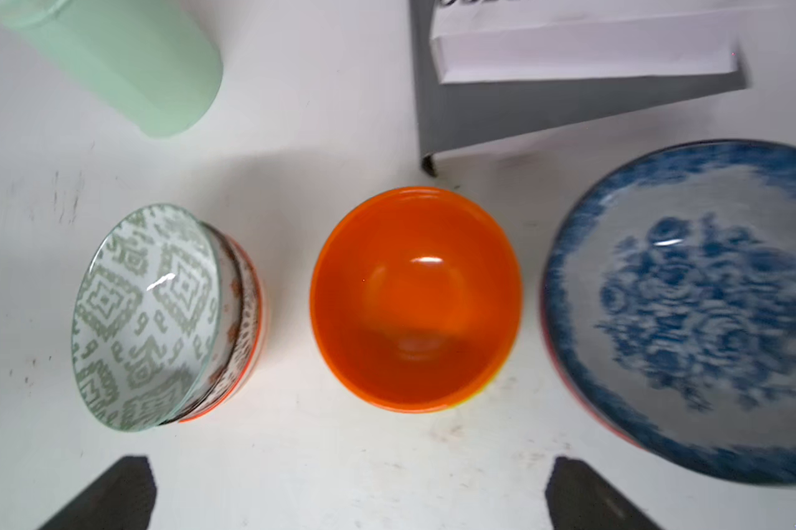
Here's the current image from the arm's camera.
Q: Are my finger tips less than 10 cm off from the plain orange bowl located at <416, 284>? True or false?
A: false
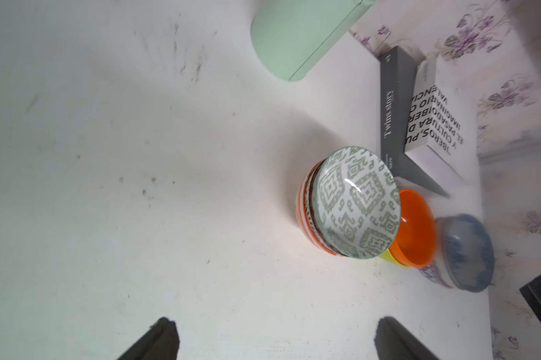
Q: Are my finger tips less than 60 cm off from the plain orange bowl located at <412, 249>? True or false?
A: true
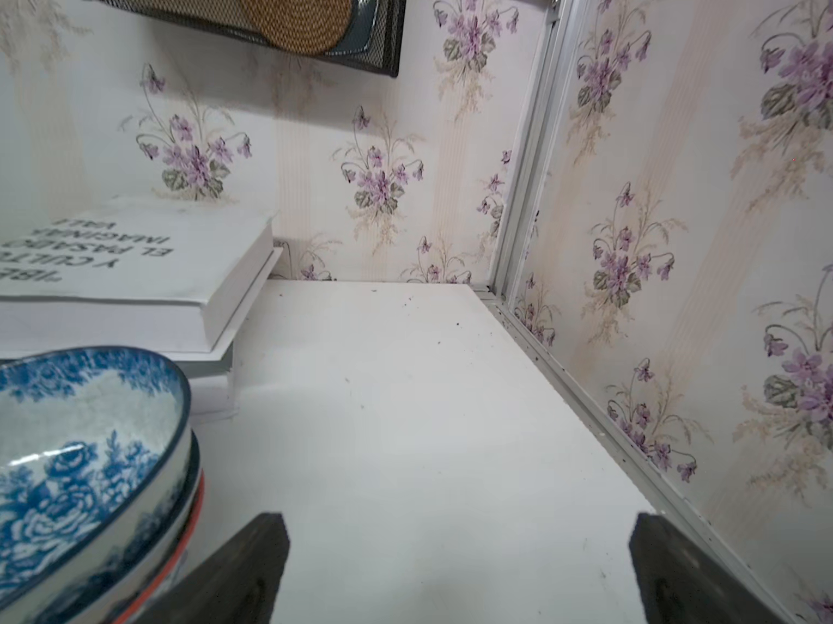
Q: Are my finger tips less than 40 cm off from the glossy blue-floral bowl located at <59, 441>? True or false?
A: true
